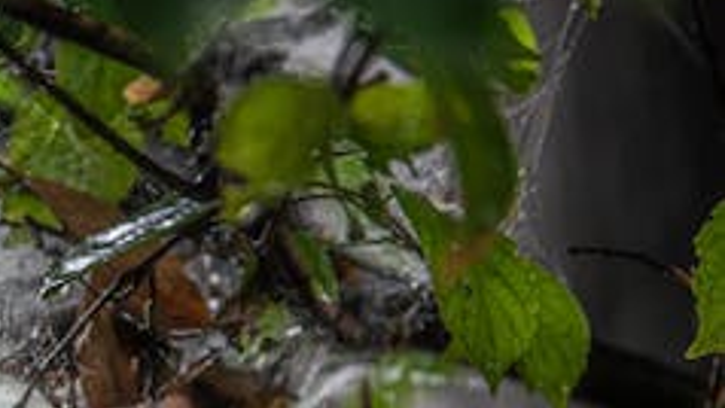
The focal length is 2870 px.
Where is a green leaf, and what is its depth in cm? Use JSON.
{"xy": [501, 306], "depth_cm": 48.5}
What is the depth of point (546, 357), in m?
0.50
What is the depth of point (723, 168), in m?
0.80
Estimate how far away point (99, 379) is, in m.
0.53
